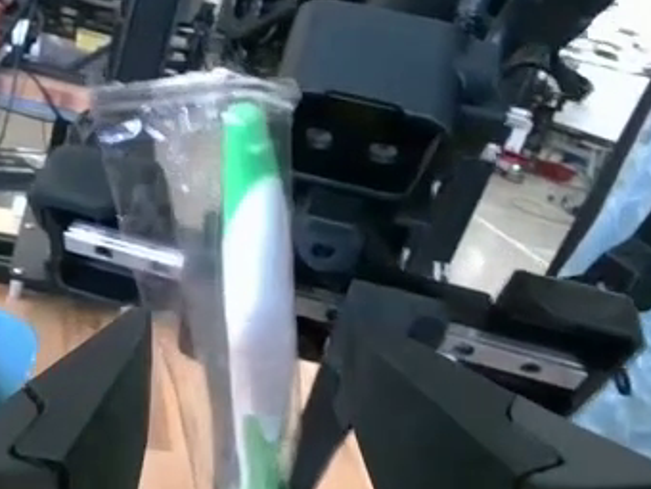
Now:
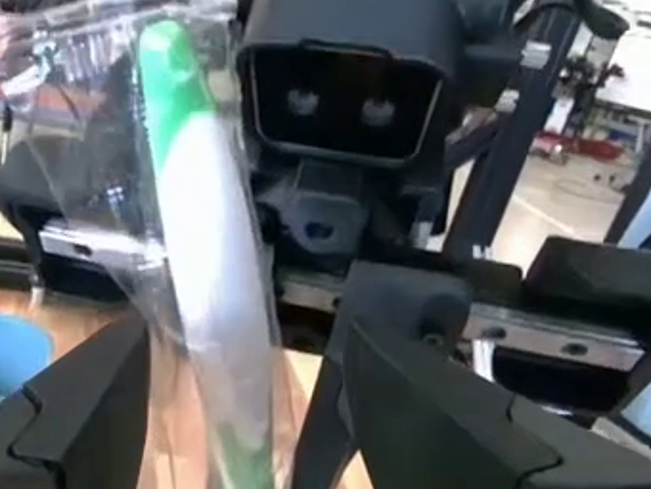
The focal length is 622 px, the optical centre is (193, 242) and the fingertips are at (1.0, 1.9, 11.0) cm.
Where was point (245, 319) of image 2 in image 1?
[277, 336]
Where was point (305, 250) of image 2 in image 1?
[309, 267]
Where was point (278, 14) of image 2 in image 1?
[307, 66]
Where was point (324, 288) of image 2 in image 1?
[320, 301]
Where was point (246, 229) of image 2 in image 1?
[287, 262]
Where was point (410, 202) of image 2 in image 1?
[400, 230]
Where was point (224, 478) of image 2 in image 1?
[241, 465]
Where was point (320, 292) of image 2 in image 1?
[316, 304]
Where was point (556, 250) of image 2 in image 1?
[520, 282]
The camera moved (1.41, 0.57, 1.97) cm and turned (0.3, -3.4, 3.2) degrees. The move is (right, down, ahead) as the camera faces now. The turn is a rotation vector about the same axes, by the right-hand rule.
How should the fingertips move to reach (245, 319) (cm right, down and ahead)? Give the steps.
Same point in image 1: (277, 336)
Lens distortion: small
Corrected for the turn = (277, 336) rotated by (-0.3, 3.4, -3.2) degrees = (320, 334)
Shift in x = 320 - 245 = 75 px
Pixels from centre = 320 - 193 = 127 px
Depth = (focal length * move right - pixels from centre * move ahead) / shift = (622 * 1.41 - 127 * 1.97) / 75 = (877.02 - 250.19) / 75 = 626.83 / 75 = 8.4 cm
Right of the camera = (x - centre x) * depth / focal length = (245 - 193) * 8.4 / 622 = 0.7 cm
Down from the camera = (y - centre y) * depth / focal length = (319 - 242) * 8.4 / 622 = 1.0 cm
Offset = (right, down, depth) - fingertips = (0.7, 1.0, 8.4) - (1.0, 1.9, 11.0) = (-0.3, -0.9, -2.6) cm
Between the fingers? maybe
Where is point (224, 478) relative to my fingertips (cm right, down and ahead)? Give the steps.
Same point in image 1: (241, 465)
Lens distortion: small
Corrected for the turn = (241, 465) rotated by (-0.3, 3.4, -3.2) degrees = (291, 466)
Shift in x = 291 - 224 = 67 px
Pixels from centre = 291 - 193 = 98 px
Depth = (focal length * move right - pixels from centre * move ahead) / shift = (622 * 1.41 - 98 * 1.97) / 67 = (877.02 - 193.06) / 67 = 683.96 / 67 = 10.2 cm
Right of the camera = (x - centre x) * depth / focal length = (224 - 193) * 10.2 / 622 = 0.5 cm
Down from the camera = (y - centre y) * depth / focal length = (478 - 242) * 10.2 / 622 = 3.9 cm
Offset = (right, down, depth) - fingertips = (0.5, 3.9, 10.2) - (1.0, 1.9, 11.0) = (-0.5, 2.0, -0.8) cm
Between the fingers? maybe
